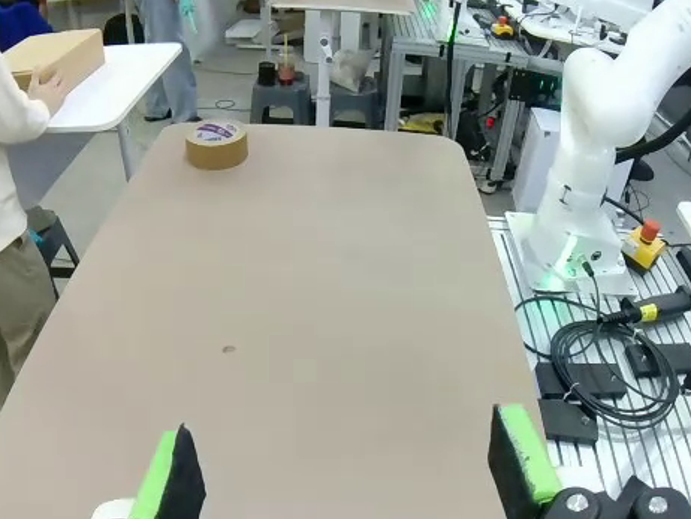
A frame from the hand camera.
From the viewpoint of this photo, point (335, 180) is 0.903 m away.
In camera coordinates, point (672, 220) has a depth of 2.574 m.
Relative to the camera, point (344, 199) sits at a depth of 0.862 m.
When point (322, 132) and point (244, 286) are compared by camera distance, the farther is point (322, 132).
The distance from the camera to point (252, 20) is 4.408 m.
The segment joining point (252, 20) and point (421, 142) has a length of 3.976 m.
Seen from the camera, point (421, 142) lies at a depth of 1.036 m.
